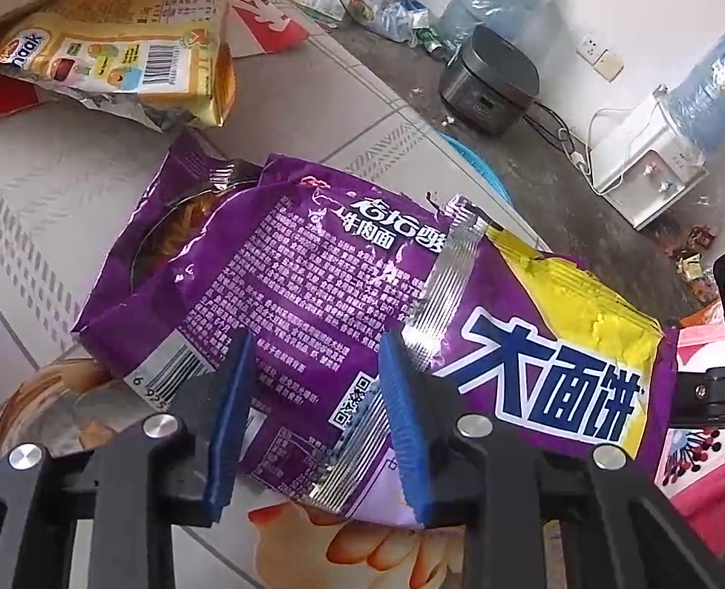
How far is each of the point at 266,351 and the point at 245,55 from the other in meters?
0.145

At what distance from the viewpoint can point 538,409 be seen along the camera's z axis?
0.133 metres

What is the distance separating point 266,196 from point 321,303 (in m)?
0.039

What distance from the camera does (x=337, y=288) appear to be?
135mm

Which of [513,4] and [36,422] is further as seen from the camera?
[513,4]

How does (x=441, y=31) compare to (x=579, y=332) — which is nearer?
(x=579, y=332)

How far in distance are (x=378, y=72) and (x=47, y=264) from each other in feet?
3.771

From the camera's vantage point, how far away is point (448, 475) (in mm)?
76

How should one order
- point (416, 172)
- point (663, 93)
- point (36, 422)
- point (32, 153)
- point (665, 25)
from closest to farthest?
point (36, 422) → point (32, 153) → point (416, 172) → point (665, 25) → point (663, 93)

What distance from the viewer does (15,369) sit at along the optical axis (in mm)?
96

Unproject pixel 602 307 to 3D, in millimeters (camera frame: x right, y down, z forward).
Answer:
(88, 7, 151)

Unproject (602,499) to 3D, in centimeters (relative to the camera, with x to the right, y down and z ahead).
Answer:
(4.1, 3.6, 6.5)

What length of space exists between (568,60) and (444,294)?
163.1 cm

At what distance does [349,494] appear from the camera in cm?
11.7

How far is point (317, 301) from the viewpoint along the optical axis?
13.2 centimetres

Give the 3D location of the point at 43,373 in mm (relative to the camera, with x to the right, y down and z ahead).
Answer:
(-85, 25, 101)

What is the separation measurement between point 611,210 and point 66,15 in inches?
63.50

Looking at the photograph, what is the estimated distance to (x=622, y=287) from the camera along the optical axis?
1.212 metres

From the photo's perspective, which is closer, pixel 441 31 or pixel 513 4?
pixel 513 4

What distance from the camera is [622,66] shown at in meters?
1.274

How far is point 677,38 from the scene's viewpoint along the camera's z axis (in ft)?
3.604

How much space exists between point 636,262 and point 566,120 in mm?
597

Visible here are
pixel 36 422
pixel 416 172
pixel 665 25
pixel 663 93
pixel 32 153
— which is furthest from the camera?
pixel 663 93
